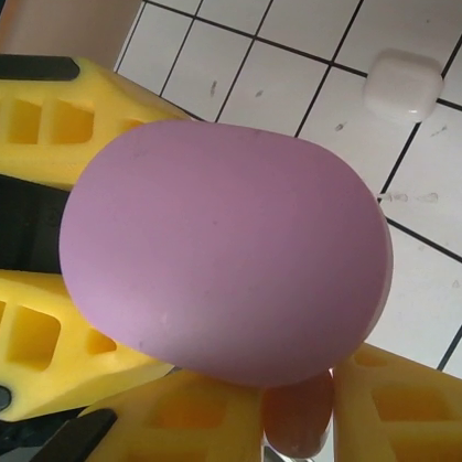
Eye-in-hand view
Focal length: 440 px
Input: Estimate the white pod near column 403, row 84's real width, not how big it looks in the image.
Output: 2.3 in
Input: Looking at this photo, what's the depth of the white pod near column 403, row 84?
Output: 13.2 in
